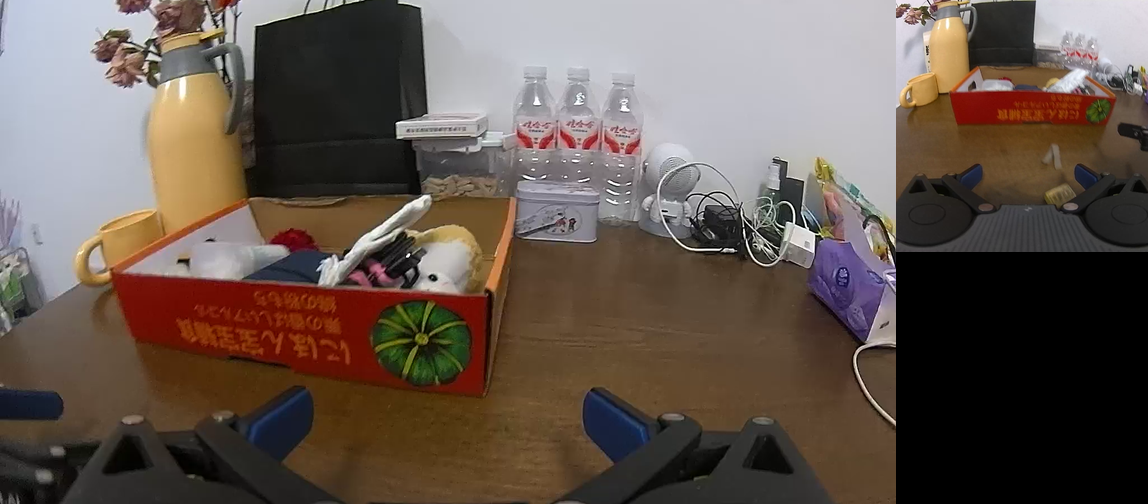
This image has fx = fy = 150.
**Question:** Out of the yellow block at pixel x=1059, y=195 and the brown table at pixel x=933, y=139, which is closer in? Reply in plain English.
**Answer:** The yellow block.

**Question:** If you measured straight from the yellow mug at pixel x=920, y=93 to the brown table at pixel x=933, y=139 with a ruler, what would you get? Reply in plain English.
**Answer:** Close to 19.8 cm.

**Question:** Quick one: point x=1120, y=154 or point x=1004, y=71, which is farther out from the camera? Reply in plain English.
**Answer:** Looks like point x=1004, y=71.

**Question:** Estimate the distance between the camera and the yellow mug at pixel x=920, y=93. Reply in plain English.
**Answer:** It's about 32.9 cm away.

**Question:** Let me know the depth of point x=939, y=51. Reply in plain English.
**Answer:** It's roughly 34.4 cm from the lens.

